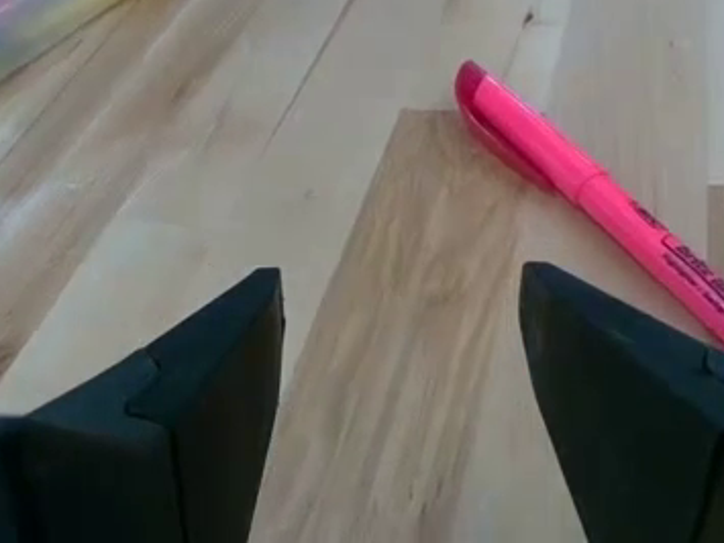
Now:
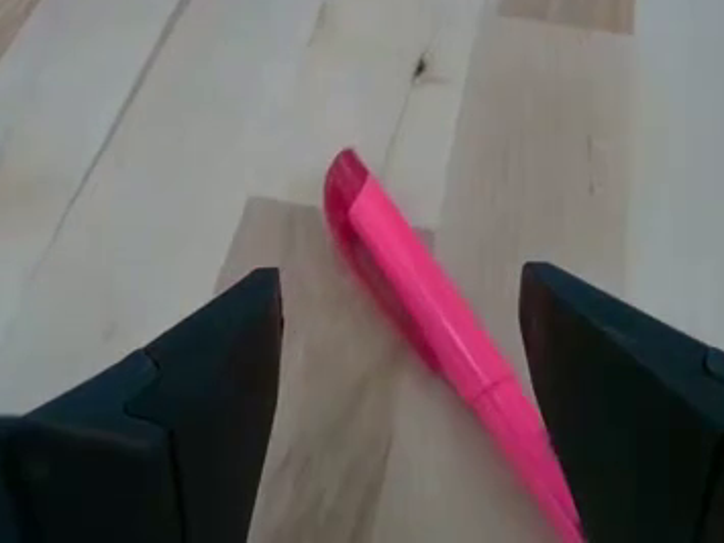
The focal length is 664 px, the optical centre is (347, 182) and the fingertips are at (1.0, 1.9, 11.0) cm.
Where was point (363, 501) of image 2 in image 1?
[497, 277]
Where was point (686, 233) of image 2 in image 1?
out of view
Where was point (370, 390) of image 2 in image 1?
[499, 210]
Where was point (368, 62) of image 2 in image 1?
[487, 20]
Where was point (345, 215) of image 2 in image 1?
[471, 101]
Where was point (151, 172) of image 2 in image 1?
[330, 106]
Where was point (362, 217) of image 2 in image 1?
[484, 97]
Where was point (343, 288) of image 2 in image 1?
[474, 153]
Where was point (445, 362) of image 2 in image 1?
[554, 176]
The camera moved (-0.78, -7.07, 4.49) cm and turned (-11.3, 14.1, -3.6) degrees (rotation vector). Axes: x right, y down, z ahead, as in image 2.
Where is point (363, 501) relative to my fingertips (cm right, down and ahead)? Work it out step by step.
Same point in image 1: (497, 277)
Lens distortion: small
Without the rotation = (497, 277) rotated by (11.3, -14.1, 3.6) degrees = (328, 148)
Shift in y = 148 - 501 = -353 px
Pixels from centre = 148 - 182 = -34 px
Depth = (focal length * move down - pixels from centre * move ahead) / shift = (664 * (-7.07) - (-34) * 4.49) / (-353) = (-4694.48 - (-152.66)) / (-353) = -4541.82 / (-353) = 12.9 cm
Right of the camera = (x - centre x) * depth / focal length = (363 - 347) * 12.9 / 664 = 0.3 cm
Down from the camera = (y - centre y) * depth / focal length = (501 - 182) * 12.9 / 664 = 6.2 cm
From the fingertips = (right, down, depth) - fingertips = (0.3, 6.2, 12.9) - (1.0, 1.9, 11.0) = (-0.7, 4.3, 1.9) cm
Is that point where the fingertips would close? no
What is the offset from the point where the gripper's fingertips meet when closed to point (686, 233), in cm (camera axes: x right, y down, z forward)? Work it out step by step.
Same point in image 1: out of view, so can't triangulate
Depth by eye ~ 15.4 cm
Right of the camera = (x - centre x) * depth / focal length = (686 - 347) * 15.4 / 664 = 7.9 cm
Down from the camera = (y - centre y) * depth / focal length = (233 - 182) * 15.4 / 664 = 1.2 cm
From the fingertips = (right, down, depth) - fingertips = (7.9, 1.2, 15.4) - (1.0, 1.9, 11.0) = (6.9, -0.7, 4.4) cm
Is that point where the fingertips would close? no
